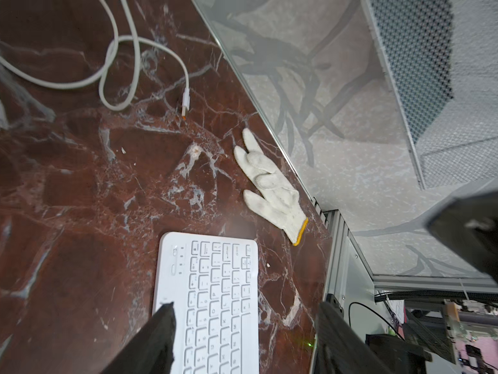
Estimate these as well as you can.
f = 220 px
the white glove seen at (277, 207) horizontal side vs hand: right
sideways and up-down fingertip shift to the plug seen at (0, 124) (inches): left by 7.0; up by 2.3
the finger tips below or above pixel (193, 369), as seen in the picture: above
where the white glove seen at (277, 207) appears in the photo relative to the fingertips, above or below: above
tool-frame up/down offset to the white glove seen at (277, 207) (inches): down by 4.2
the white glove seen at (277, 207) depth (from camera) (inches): 14.9
